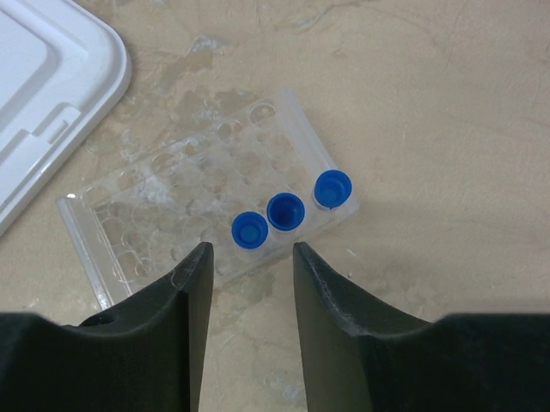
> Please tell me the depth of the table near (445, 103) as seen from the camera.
23.8cm
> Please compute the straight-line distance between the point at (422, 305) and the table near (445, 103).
12.5cm
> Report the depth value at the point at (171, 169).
22.1cm
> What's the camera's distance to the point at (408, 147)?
23.1cm
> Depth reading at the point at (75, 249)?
20.9cm
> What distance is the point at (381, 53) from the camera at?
24.3cm
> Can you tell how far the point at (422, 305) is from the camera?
21.2cm
